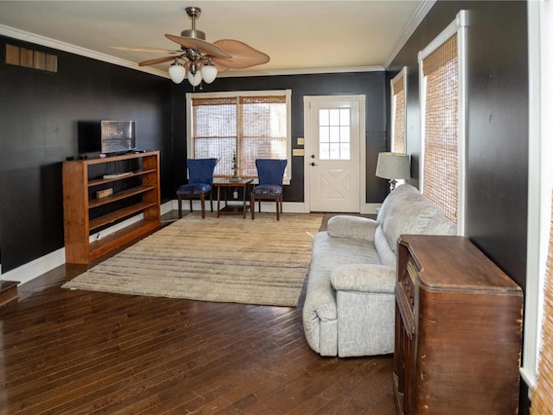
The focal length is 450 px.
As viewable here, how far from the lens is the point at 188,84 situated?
792 cm

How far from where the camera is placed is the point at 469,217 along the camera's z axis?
8.42 feet

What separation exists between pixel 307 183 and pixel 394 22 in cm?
379

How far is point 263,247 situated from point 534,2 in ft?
13.6

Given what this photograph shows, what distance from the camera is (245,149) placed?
7959 mm

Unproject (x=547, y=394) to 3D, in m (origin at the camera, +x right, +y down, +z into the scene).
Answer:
(0.95, 0.65, 1.56)

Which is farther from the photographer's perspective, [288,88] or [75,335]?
[288,88]

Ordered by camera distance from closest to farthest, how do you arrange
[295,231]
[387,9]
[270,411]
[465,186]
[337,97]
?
1. [270,411]
2. [465,186]
3. [387,9]
4. [295,231]
5. [337,97]

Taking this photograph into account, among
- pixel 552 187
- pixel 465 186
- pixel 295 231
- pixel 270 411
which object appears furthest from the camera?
pixel 295 231

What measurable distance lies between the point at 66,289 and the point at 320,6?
11.1 feet

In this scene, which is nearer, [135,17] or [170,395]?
[170,395]

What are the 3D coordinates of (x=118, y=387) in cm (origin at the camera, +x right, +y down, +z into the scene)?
(-87, 99, 246)

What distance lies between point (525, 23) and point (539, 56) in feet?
0.89

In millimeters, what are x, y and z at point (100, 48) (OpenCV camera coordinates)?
(-2115, -1916, 5350)

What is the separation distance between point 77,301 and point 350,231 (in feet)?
8.06

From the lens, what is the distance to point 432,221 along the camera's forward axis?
282 cm

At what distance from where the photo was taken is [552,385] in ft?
5.06

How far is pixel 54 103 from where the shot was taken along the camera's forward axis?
488 cm

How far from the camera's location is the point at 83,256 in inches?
195

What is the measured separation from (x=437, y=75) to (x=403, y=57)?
1890 mm

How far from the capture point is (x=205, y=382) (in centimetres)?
250

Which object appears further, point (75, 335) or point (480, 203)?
point (75, 335)

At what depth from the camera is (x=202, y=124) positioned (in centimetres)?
804
